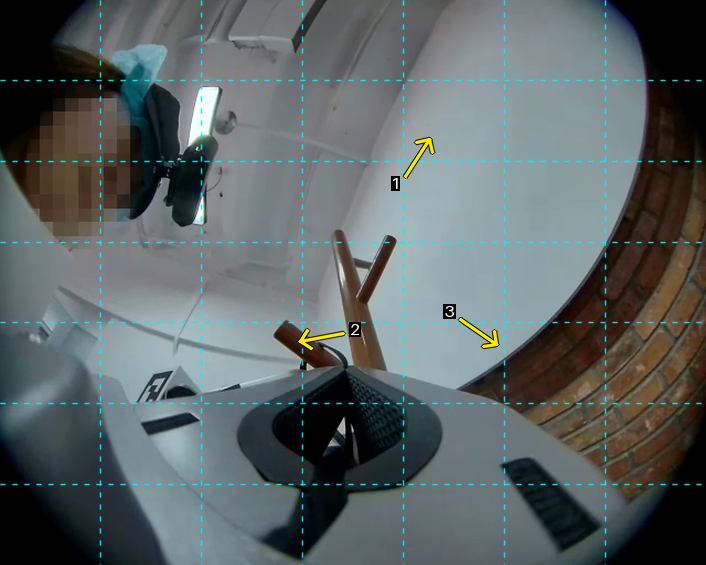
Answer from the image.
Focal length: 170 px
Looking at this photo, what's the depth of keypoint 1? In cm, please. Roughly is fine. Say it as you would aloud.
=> sixty-three centimetres
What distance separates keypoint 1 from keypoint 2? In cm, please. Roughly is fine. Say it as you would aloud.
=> one hundred one centimetres
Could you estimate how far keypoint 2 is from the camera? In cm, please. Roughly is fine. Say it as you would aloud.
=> twelve centimetres
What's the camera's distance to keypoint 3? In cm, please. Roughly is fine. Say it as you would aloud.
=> twenty-nine centimetres
